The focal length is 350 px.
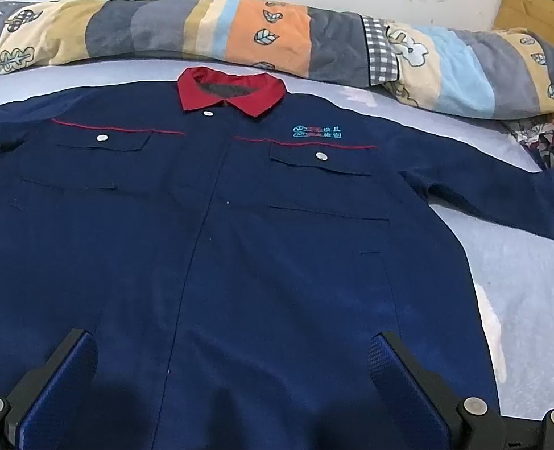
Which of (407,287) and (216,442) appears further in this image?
(407,287)

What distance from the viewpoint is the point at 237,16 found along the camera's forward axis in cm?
59.1

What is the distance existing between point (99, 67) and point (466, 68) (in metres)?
0.747

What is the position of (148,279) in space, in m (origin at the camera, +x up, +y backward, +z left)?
(-0.039, -0.238, 0.092)

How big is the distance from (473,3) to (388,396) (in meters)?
1.386

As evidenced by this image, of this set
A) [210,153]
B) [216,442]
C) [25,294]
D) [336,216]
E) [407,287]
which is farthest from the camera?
[210,153]

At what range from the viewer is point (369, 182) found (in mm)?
365

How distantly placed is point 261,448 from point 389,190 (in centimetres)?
27.9

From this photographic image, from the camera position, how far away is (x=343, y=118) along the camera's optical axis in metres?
0.481

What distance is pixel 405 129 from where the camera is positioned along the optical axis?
1.655 feet

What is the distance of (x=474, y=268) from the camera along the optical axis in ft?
1.053

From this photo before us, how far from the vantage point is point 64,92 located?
0.487 m

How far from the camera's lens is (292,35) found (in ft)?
1.955

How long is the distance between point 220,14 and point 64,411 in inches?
27.28

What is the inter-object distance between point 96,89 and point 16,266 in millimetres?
382

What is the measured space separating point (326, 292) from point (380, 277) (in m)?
0.049

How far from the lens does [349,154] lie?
40.4 cm

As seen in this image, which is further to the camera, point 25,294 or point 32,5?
point 32,5

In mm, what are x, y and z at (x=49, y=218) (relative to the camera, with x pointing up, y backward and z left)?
(7, -266, 202)

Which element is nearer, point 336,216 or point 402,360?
point 402,360

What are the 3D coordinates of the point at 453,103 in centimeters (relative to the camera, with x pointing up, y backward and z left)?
(23.8, -60.2, -35.6)

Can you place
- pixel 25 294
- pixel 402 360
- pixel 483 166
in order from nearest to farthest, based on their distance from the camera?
1. pixel 402 360
2. pixel 25 294
3. pixel 483 166

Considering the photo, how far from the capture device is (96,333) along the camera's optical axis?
0.198 metres
